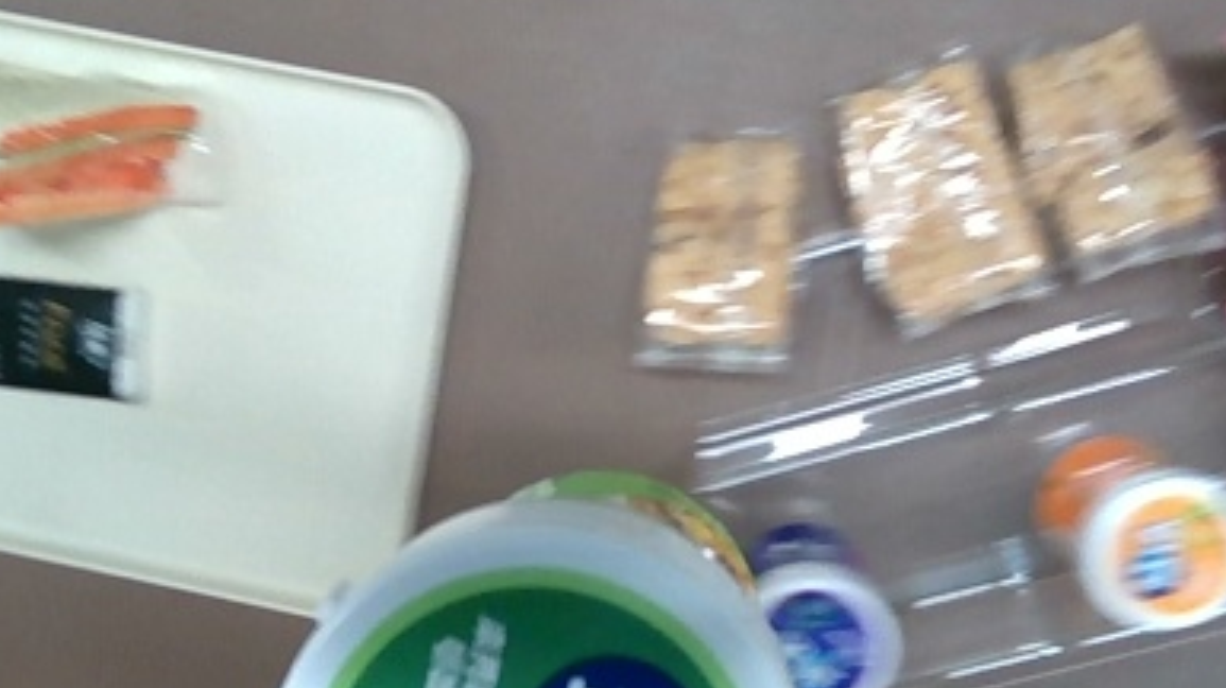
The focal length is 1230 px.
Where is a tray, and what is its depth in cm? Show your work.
Position in the image: (262, 473)
Endpoints: (11, 549), (108, 35)
Apparent span = sqrt((108 - 11)^2 + (549 - 35)^2) = 523 px
True span: about 26.6 cm
Depth = focal length * true span / apparent span = 1230 * 26.6 / 523 = 62.6 cm
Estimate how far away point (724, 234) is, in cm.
54.3
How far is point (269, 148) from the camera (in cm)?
59.1
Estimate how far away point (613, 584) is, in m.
0.12
